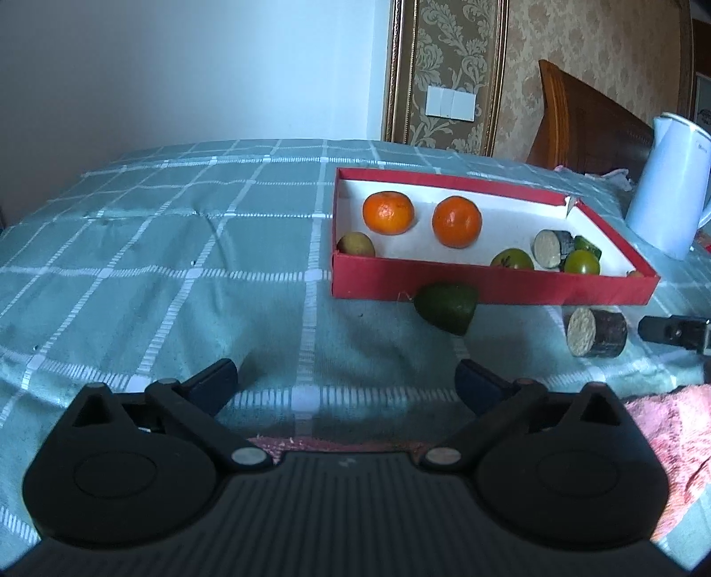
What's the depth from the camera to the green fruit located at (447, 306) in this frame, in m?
0.179 metres
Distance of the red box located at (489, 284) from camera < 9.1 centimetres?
No
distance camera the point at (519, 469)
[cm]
4.8 centimetres
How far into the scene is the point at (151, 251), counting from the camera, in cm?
25.0 centimetres
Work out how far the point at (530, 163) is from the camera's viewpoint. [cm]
104.7 centimetres
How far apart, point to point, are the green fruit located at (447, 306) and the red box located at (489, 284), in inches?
1.8 inches
